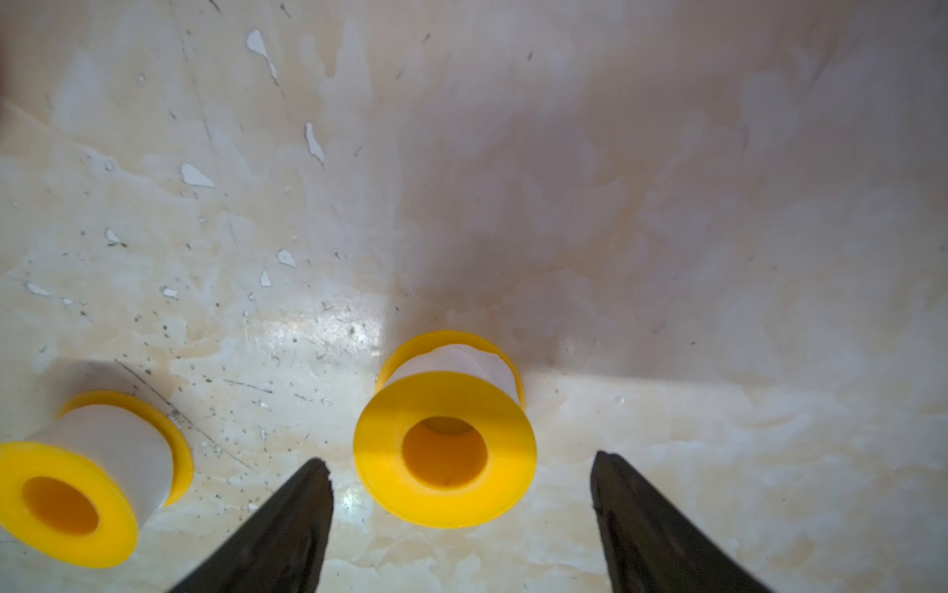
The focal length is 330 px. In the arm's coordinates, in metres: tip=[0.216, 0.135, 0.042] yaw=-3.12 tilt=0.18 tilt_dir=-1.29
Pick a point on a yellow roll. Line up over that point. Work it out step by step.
Yellow roll: at (446, 443)
Where the gripper would land: (470, 398)
Offset right in the picture ≈ -0.007 m
Offset up in the picture ≈ -0.009 m
Picture right, in the arm's axes = (cos(yaw), sin(yaw)) = (cos(-3.12), sin(-3.12)) = (-1.000, -0.022)
Picture up, in the arm's axes = (-sin(yaw), cos(yaw)) = (0.022, -1.000)
Move = offset right × picture right + offset up × picture up = -0.007 × (-1.000, -0.022) + (-0.009) × (0.022, -1.000) = (0.007, 0.009) m
New position = tip + move = (0.216, 0.135) + (0.007, 0.009) = (0.223, 0.144) m
Distance to move = √(0.007² + 0.009²) = 0.011 m
Lined up before moving (within 0.02 m)? 0.011 < 0.02, so yes
